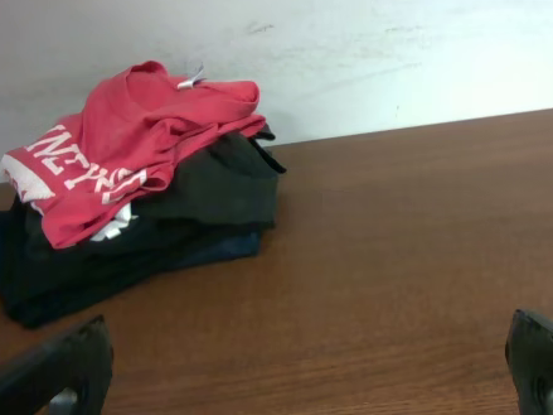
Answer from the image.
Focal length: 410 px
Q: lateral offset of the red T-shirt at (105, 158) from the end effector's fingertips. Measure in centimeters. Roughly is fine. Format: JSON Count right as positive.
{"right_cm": -20}
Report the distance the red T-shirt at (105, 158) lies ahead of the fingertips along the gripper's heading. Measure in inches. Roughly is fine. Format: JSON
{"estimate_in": 11}
